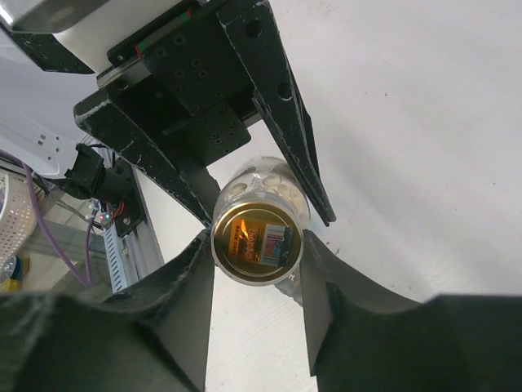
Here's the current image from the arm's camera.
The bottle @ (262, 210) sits 2.5 cm from the gripper's fingertips.
